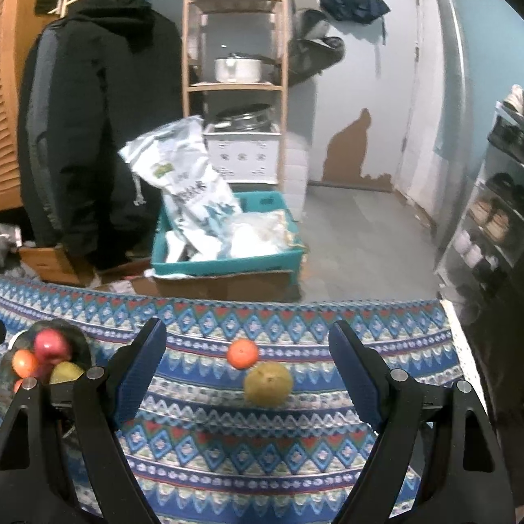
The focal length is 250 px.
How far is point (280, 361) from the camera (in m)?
0.359
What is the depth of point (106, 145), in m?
0.507
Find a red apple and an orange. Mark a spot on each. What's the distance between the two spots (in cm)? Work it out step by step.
Red apple: at (52, 348), depth ≈ 29.8 cm
Orange: at (242, 353), depth ≈ 32.8 cm
Difference in the image plane ≈ 30.9 cm
Depth difference = 32.8 − 29.8 = 3.0 cm
Straight-line distance = √(difference in the image plane² + depth difference²) = √(30.9² + 3.0²) = 31.0 cm
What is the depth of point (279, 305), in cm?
41.3
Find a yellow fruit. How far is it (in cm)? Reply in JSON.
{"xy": [267, 383], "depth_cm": 27.1}
